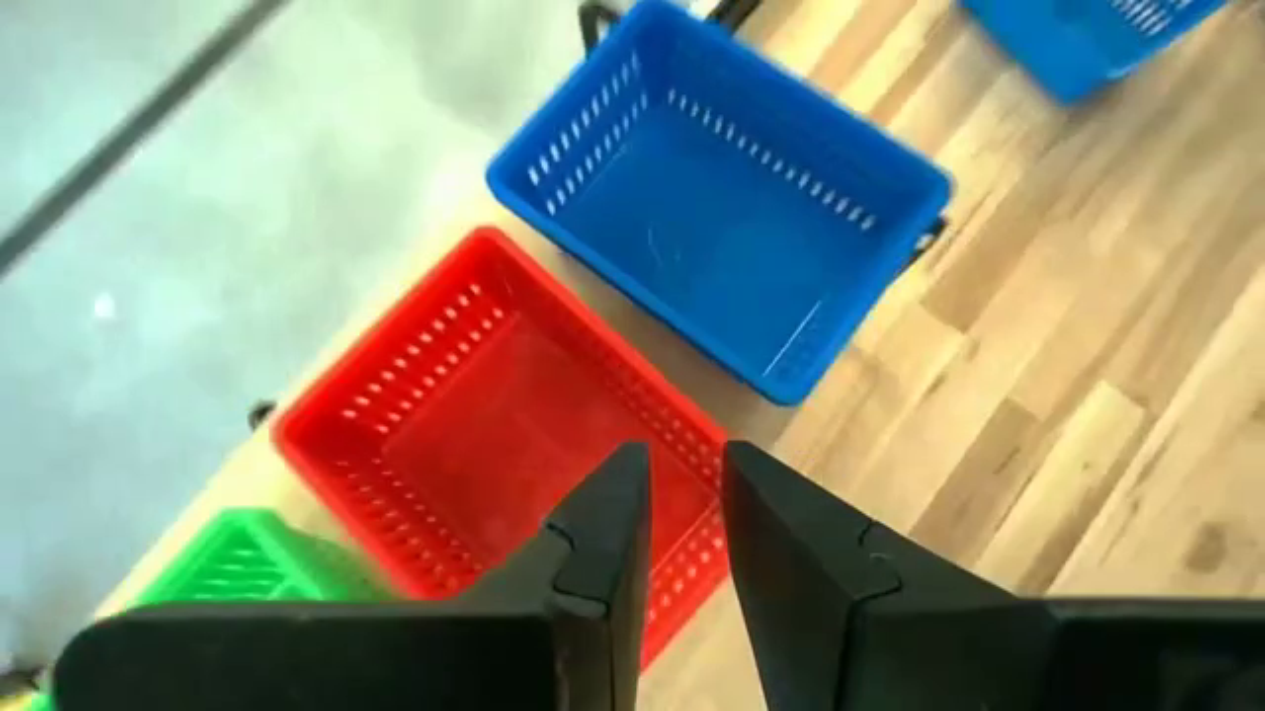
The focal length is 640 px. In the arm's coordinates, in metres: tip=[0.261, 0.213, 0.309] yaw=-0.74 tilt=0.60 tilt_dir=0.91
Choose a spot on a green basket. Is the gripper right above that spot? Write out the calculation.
Green basket: pixel (252, 561)
Where the gripper would land: (684, 502)
Error right in the image ≈ -0.170 m
Error up in the image ≈ -0.024 m
Image right, in the arm's axes = (cos(yaw), sin(yaw)) = (cos(-0.74), sin(-0.74)) = (0.738, -0.674)
Image up, in the arm's axes = (-sin(yaw), cos(yaw)) = (0.674, 0.738)
Move = error right × image right + error up × image up = -0.170 × (0.738, -0.674) + (-0.024) × (0.674, 0.738) = (-0.142, 0.097) m
Target = tip + move = (0.261, 0.213) + (-0.142, 0.097) = (0.119, 0.310) m
Distance to move = √((-0.142)² + 0.097²) = 0.172 m
Lined up (within 0.02 m)? 0.172 ≥ 0.02, so no
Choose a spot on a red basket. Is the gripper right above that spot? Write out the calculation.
Red basket: pixel (489, 392)
Where the gripper would land: (684, 502)
Error right in the image ≈ -0.089 m
Error up in the image ≈ 0.050 m
Image right, in the arm's axes = (cos(yaw), sin(yaw)) = (cos(-0.74), sin(-0.74)) = (0.738, -0.674)
Image up, in the arm's axes = (-sin(yaw), cos(yaw)) = (0.674, 0.738)
Move = error right × image right + error up × image up = -0.089 × (0.738, -0.674) + 0.050 × (0.674, 0.738) = (-0.032, 0.097) m
Target = tip + move = (0.261, 0.213) + (-0.032, 0.097) = (0.229, 0.310) m
Distance to move = √((-0.032)² + 0.097²) = 0.102 m
Lined up (within 0.02 m)? 0.102 ≥ 0.02, so no
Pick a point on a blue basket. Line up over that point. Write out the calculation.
Blue basket: pixel (744, 206)
Where the gripper would land: (684, 502)
Error right in the image ≈ 0.031 m
Error up in the image ≈ 0.138 m
Image right, in the arm's axes = (cos(yaw), sin(yaw)) = (cos(-0.74), sin(-0.74)) = (0.738, -0.674)
Image up, in the arm's axes = (-sin(yaw), cos(yaw)) = (0.674, 0.738)
Move = error right × image right + error up × image up = 0.031 × (0.738, -0.674) + 0.138 × (0.674, 0.738) = (0.116, 0.081) m
Target = tip + move = (0.261, 0.213) + (0.116, 0.081) = (0.377, 0.294) m
Distance to move = √(0.116² + 0.081²) = 0.141 m
Already lined up (within 0.02 m)? 0.141 ≥ 0.02, so no
